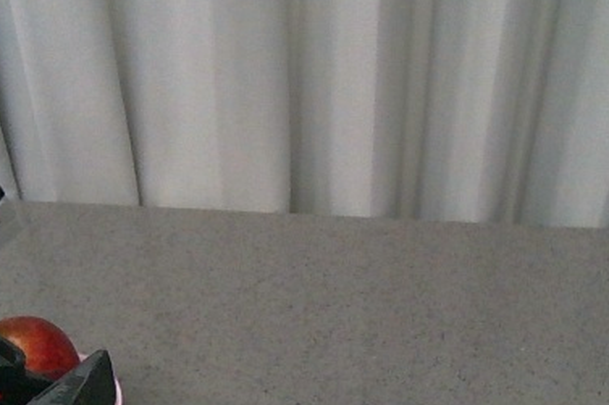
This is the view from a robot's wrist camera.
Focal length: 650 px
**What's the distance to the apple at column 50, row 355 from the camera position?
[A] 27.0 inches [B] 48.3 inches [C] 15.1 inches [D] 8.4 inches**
[C] 15.1 inches

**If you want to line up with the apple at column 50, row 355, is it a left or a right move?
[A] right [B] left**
[B] left

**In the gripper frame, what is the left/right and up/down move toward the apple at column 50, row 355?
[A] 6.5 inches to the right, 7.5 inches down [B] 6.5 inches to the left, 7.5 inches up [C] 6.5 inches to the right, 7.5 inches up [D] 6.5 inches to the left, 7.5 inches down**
[D] 6.5 inches to the left, 7.5 inches down

